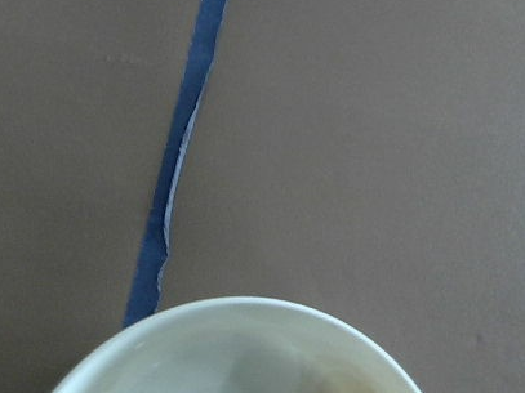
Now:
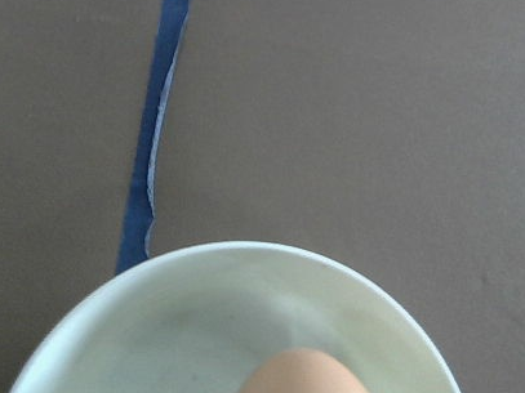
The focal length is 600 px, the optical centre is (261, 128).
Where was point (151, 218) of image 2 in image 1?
[165, 255]
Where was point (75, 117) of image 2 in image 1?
[98, 153]
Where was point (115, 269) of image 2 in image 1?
[127, 305]
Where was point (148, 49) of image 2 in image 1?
[173, 92]
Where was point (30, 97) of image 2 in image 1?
[57, 130]
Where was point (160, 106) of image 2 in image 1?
[181, 148]
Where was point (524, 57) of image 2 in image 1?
out of view
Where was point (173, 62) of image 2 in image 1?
[196, 106]
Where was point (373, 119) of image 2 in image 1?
[382, 174]
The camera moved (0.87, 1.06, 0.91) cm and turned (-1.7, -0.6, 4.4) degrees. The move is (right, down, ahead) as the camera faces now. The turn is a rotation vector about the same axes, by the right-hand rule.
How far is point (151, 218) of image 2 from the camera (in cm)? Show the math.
Same point in image 1: (165, 255)
Lens distortion: small
Without the rotation = (165, 255) rotated by (1.7, 0.6, -4.4) degrees = (181, 243)
Disparity in x = 181 − 151 = 30 px
Pixels from centre = 181 − 261 = -80 px
Depth = (focal length × move right − pixels from centre × move ahead) ÷ disparity = (600 × 0.87 − (-80) × 0.91) ÷ 30 = (522 − (-72.8)) ÷ 30 = 594.8 ÷ 30 = 19.8 cm
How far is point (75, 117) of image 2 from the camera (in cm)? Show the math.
Same point in image 1: (98, 153)
Lens distortion: small
Without the rotation = (98, 153) rotated by (1.7, 0.6, -4.4) degrees = (107, 147)
Disparity in x = 107 − 75 = 32 px
Pixels from centre = 107 − 261 = -154 px
Depth = (focal length × move right − pixels from centre × move ahead) ÷ disparity = (600 × 0.87 − (-154) × 0.91) ÷ 32 = (522 − (-140.14)) ÷ 32 = 662.14 ÷ 32 = 20.7 cm
